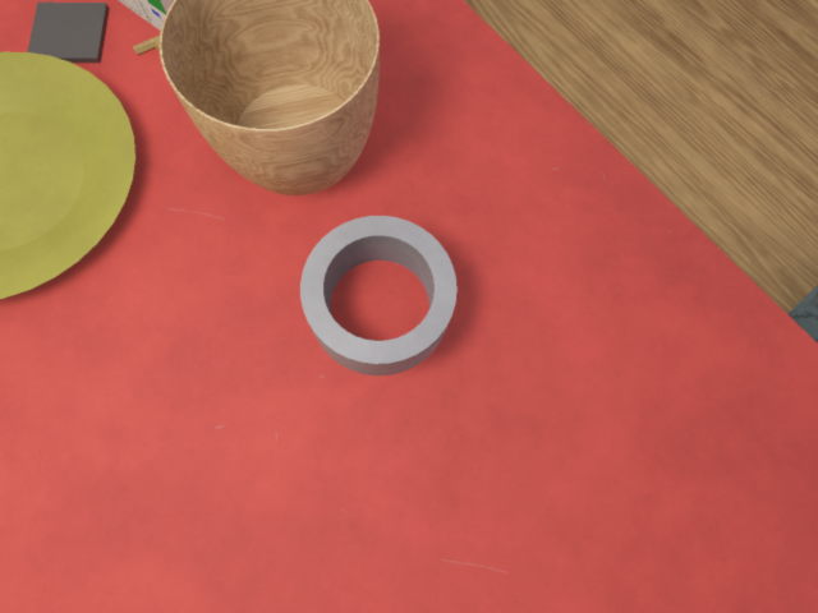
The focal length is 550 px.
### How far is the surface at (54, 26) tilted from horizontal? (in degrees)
0

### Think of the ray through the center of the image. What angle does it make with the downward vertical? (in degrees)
17

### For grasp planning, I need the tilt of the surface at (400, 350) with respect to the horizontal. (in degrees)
0

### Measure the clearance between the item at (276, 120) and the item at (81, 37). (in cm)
13

